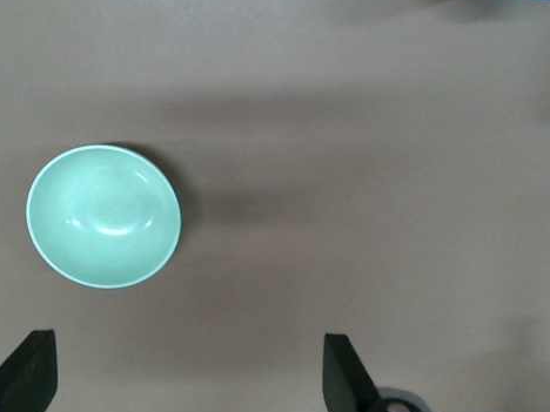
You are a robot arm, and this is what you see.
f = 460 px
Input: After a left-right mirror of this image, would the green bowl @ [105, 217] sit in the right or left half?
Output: right
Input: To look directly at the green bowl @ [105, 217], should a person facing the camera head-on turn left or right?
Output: right
